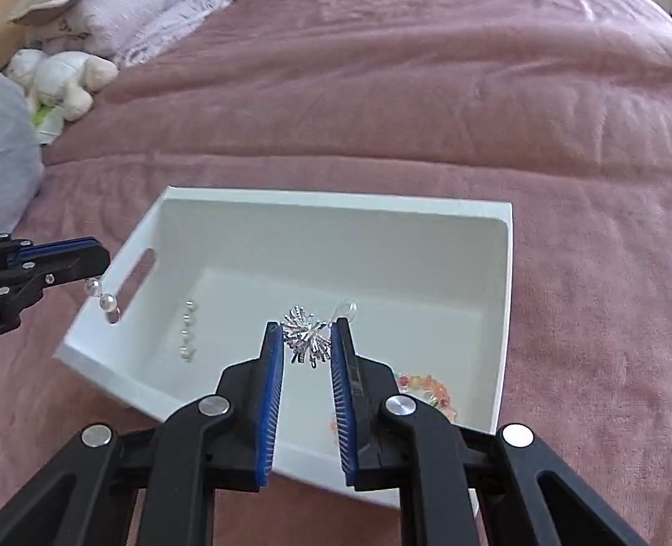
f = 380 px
* **camera range to the spot at pixel (177, 333):** 13.6 inches.
* **the small pearl earring at pixel (188, 334) z-depth:** 13.5 inches.
* **closer to viewer the spot at pixel (34, 89) vs the spot at pixel (325, 272):** The spot at pixel (325, 272).
* **the plush toy distance from viewpoint:** 27.8 inches.
* **pixel of the silver tassel earring:** (305, 340)
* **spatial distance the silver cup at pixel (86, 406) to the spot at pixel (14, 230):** Not in view.
* **pearl drop earring pixel:** (103, 301)
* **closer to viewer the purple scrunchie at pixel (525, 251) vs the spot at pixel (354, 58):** Not found.
